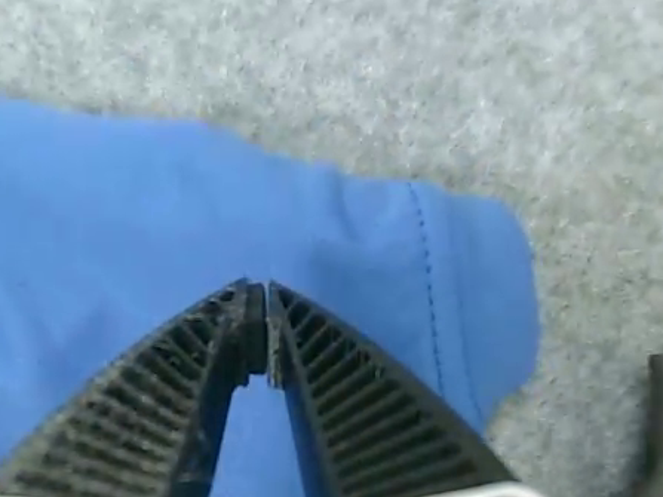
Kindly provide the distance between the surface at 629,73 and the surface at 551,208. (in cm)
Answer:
4.0 centimeters
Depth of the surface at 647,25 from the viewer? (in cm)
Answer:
Approximately 17.6 centimeters.
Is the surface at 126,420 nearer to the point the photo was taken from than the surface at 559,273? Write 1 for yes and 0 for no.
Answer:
1
